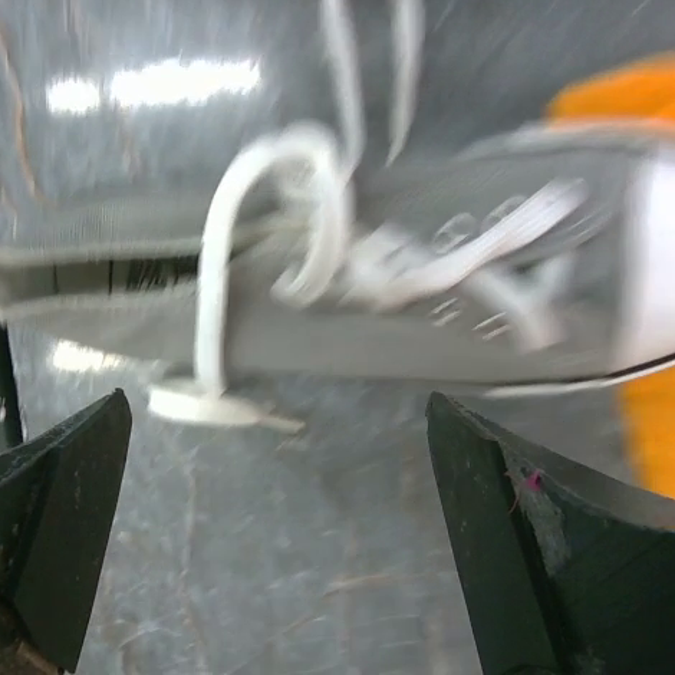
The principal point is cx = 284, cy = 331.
I need the 3D location of the shoe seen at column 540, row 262 in the camera's coordinate frame (x right, y down, z forward). What is it in inches? (3.1, -0.8, 6.7)
